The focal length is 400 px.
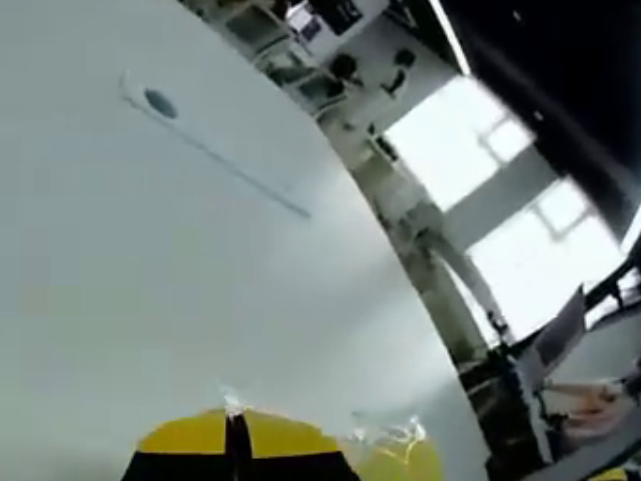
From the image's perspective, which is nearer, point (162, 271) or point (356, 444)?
point (162, 271)

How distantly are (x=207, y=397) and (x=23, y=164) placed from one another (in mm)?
158

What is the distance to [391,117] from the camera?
18.903 ft

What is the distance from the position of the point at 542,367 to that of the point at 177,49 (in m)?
1.097

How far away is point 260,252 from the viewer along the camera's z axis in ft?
1.114

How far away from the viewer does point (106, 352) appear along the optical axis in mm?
151

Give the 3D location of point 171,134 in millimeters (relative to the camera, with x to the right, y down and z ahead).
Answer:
(-131, -96, 331)

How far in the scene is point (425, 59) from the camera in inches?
227.13

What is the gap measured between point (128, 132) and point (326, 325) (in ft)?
0.794

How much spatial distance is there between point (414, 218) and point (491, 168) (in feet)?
4.263

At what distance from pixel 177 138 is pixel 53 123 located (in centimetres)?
14.3

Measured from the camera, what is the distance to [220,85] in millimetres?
573

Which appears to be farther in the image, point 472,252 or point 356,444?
point 472,252

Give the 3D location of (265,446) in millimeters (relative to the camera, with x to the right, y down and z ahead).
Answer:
(-11, 48, 84)

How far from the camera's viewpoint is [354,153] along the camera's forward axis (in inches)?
185.39

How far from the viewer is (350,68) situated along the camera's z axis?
2.846 m

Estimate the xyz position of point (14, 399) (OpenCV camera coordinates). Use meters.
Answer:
(-0.104, 0.059, 0.101)

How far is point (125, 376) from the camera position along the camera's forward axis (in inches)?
6.02

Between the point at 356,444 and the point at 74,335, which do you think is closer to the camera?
the point at 74,335

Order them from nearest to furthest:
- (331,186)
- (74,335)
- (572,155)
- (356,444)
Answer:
(74,335)
(356,444)
(331,186)
(572,155)

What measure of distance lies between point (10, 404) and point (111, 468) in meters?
0.047

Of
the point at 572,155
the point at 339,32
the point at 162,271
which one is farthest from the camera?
the point at 572,155

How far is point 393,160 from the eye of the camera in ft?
17.803
